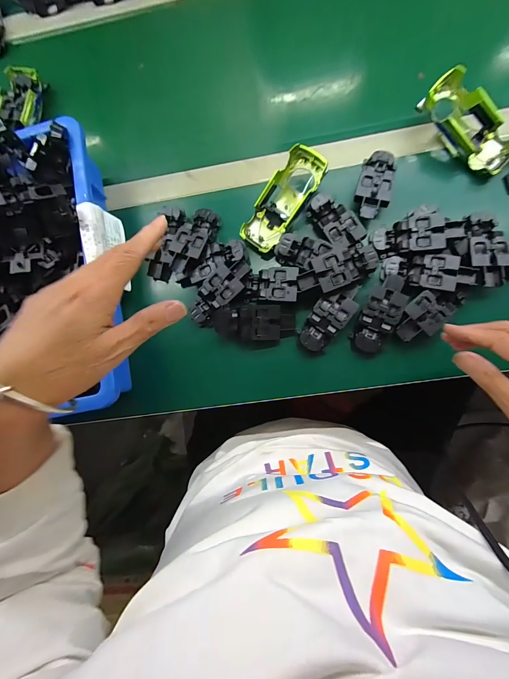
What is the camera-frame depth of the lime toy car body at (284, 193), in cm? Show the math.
Edges: (317, 152), (251, 248)
Real span across the line of sight ≈ 15.4 cm
Span in pixels = √((317 - 251)² + (248 - 152)²) = 116 px
Focal length ≈ 300 px
Depth = focal length · real span / span in pixels = 300 · 15.4 / 116 = 39.8 cm
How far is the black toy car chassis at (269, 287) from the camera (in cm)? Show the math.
Edges: (247, 285), (298, 285)
Real span across the line of sight ≈ 6.5 cm
Span in pixels = 298 - 247 = 51 px
Depth = focal length · real span / span in pixels = 300 · 6.5 / 51 = 38.2 cm
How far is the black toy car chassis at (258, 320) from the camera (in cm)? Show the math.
Edges: (211, 322), (295, 322)
Real span across the line of sight ≈ 10.6 cm
Span in pixels = 295 - 211 = 84 px
Depth = focal length · real span / span in pixels = 300 · 10.6 / 84 = 37.9 cm
